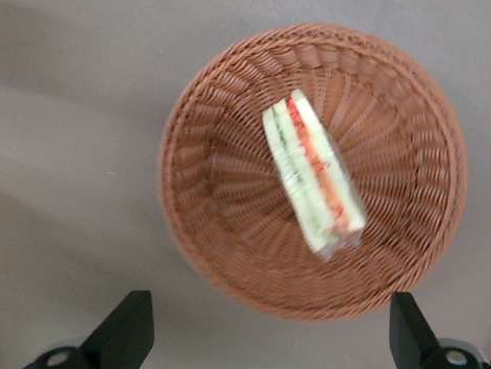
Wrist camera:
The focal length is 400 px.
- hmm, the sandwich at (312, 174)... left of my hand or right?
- right
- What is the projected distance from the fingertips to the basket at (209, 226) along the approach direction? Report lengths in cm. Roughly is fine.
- 26cm
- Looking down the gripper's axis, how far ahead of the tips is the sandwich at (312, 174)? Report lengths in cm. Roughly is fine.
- 18cm
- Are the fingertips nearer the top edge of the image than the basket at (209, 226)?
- no
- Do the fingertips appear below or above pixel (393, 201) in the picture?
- below
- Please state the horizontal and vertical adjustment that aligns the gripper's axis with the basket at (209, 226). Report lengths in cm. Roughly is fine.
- 9cm to the left, 5cm down
